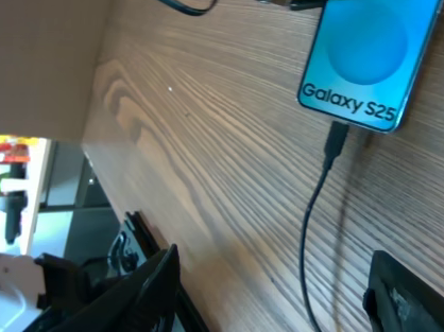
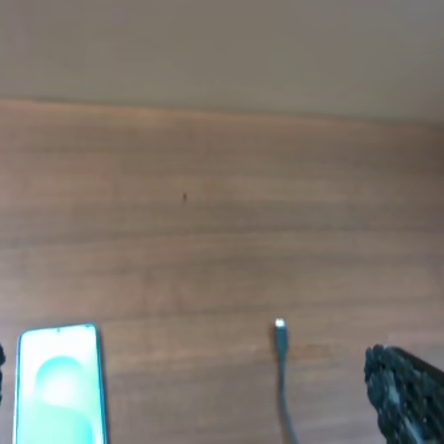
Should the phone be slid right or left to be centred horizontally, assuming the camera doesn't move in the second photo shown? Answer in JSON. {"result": "right"}
